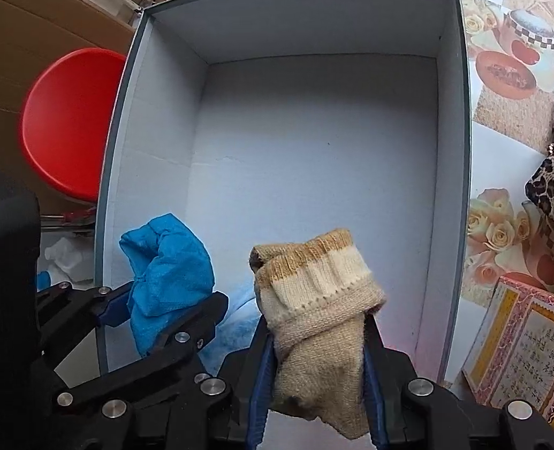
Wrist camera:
Query: What distance separates point 513,77 from point 339,81?
(A) 24.6 centimeters
(B) 74.9 centimeters
(C) 42.9 centimeters
(D) 14.1 centimeters
Result: (D)
Query: camera to point 289,36 distance pls
(A) 11.5 centimeters
(B) 6.0 centimeters
(C) 21.9 centimeters
(D) 3.1 centimeters
Result: (C)
Query: Point 374,12 or point 64,345, farther from camera?
(A) point 374,12
(B) point 64,345
Result: (A)
Query: How far do you reckon point 289,36 is from point 463,76?
(A) 14.4 centimeters
(B) 5.4 centimeters
(C) 8.8 centimeters
Result: (A)
Query: the camera and point 463,76 more than 6 centimeters apart?
(A) No
(B) Yes
Result: (B)
Query: How far off is point 359,178 from whoever took this picture?
(A) 10.9 centimeters
(B) 22.9 centimeters
Result: (B)
Query: Please give distance of point 359,178 from point 374,12.
(A) 11.8 centimeters
(B) 20.2 centimeters
Result: (A)
Query: distance camera point 513,77
(A) 45.4 centimeters
(B) 70.4 centimeters
(C) 18.9 centimeters
(D) 29.3 centimeters
Result: (C)
